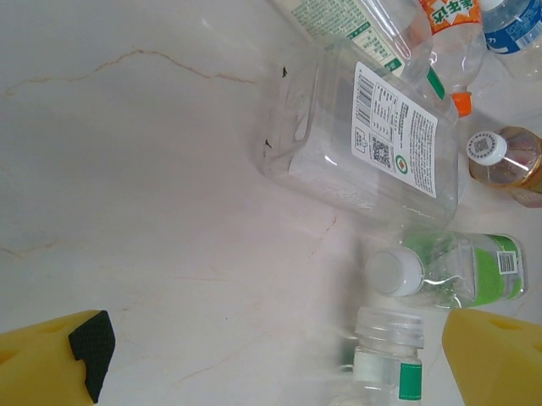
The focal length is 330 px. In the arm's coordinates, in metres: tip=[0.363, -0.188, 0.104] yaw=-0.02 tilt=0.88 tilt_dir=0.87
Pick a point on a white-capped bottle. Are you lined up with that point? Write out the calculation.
White-capped bottle: pixel (385, 356)
Spot straight below the gripper: (170, 303)
Offset right in the image ≈ 0.114 m
Offset up in the image ≈ -0.035 m
Image right, in the arm's axes = (cos(yaw), sin(yaw)) = (cos(-0.02), sin(-0.02)) = (1.000, -0.020)
Image up, in the arm's axes = (-sin(yaw), cos(yaw)) = (0.020, 1.000)
Move = offset right × image right + offset up × image up = 0.114 × (1.000, -0.020) + (-0.035) × (0.020, 1.000) = (0.113, -0.037) m
New position = tip + move = (0.363, -0.188) + (0.113, -0.037) = (0.476, -0.225) m
Distance to move = √(0.113² + (-0.037)²) = 0.119 m
Lined up (within 0.02 m)? 0.119 ≥ 0.02, so no
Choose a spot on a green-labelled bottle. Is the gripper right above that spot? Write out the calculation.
Green-labelled bottle: pixel (461, 271)
Spot straight below the gripper: (170, 303)
Offset right in the image ≈ 0.182 m
Offset up in the image ≈ 0.012 m
Image right, in the arm's axes = (cos(yaw), sin(yaw)) = (cos(-0.02), sin(-0.02)) = (1.000, -0.020)
Image up, in the arm's axes = (-sin(yaw), cos(yaw)) = (0.020, 1.000)
Move = offset right × image right + offset up × image up = 0.182 × (1.000, -0.020) + 0.012 × (0.020, 1.000) = (0.182, 0.008) m
New position = tip + move = (0.363, -0.188) + (0.182, 0.008) = (0.545, -0.180) m
Distance to move = √(0.182² + 0.008²) = 0.182 m
Lined up (within 0.02 m)? 0.182 ≥ 0.02, so no
